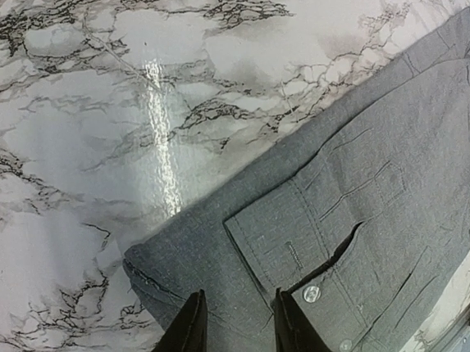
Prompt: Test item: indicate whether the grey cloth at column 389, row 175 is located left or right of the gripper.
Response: Right, no doubt.

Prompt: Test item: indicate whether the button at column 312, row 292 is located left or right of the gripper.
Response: Right, no doubt.

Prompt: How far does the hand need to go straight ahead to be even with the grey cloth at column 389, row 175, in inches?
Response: 4.7 inches from the fingertips.

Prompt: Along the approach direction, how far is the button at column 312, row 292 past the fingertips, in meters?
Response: 0.058 meters along the approach axis.

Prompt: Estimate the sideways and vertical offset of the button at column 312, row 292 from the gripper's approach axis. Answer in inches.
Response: You'd move 2.0 inches right and 2.7 inches down.

